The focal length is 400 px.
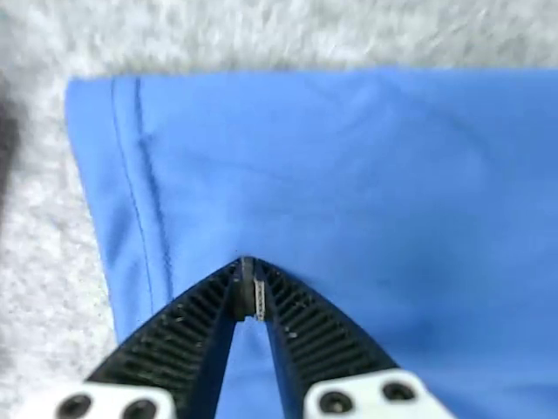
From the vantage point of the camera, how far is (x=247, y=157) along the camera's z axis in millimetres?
121

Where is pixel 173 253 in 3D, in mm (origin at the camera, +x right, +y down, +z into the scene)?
(-31, 16, 129)

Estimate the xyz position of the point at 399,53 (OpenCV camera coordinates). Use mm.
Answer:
(38, -43, 113)

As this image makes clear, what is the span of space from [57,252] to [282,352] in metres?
0.084

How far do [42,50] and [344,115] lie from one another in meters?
0.088

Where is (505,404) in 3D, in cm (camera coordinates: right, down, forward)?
(8.4, 7.1, 14.0)

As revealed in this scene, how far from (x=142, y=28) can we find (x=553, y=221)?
0.139 meters

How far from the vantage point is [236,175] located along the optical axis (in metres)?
0.122

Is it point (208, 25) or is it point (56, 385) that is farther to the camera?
point (56, 385)

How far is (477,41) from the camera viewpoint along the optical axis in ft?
0.369

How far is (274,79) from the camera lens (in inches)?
4.49

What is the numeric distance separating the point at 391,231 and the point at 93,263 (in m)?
0.098

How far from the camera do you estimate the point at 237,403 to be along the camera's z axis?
140 mm

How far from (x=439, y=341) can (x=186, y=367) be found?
94 mm

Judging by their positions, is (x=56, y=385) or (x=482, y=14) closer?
(x=482, y=14)

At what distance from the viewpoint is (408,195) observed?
0.125 m

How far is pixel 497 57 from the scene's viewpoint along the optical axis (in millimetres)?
114

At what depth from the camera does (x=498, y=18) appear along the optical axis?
4.36 inches

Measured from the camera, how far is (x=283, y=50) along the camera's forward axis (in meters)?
0.112

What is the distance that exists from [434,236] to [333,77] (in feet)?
0.200
